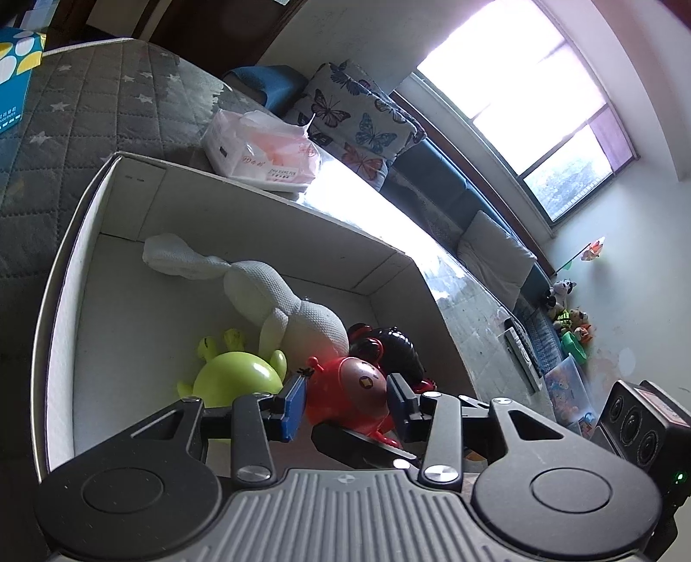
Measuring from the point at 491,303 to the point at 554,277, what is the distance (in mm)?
2300

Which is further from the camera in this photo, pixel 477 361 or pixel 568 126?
pixel 568 126

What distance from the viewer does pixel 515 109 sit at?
6.914 ft

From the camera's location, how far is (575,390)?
1549 mm

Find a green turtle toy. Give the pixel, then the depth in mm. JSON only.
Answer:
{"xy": [236, 376], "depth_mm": 143}

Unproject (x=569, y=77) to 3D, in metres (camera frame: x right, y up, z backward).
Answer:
(1.953, 1.978, -1.753)

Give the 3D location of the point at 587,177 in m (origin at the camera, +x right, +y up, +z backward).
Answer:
(2.383, 1.248, -2.324)

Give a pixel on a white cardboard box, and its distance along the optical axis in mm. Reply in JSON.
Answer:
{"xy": [241, 202], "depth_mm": 201}

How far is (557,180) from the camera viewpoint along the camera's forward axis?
2.438 m

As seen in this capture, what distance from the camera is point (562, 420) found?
151.7cm

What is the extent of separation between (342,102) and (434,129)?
2.967 feet

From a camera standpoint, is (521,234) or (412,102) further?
(521,234)

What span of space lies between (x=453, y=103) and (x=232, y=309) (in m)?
2.696

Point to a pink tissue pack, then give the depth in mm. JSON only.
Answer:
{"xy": [263, 151], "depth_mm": 285}

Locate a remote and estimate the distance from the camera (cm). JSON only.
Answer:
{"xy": [522, 354], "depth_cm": 61.3}

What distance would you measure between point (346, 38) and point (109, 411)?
2.026m

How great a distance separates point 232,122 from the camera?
10.68 inches

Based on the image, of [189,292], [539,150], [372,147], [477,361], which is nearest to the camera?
[189,292]

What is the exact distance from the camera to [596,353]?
5.822ft

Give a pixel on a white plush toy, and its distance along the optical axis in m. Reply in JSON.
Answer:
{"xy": [276, 298], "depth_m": 0.187}

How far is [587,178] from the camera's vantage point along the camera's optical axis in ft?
7.680

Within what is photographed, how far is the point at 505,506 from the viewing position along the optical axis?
4.7cm
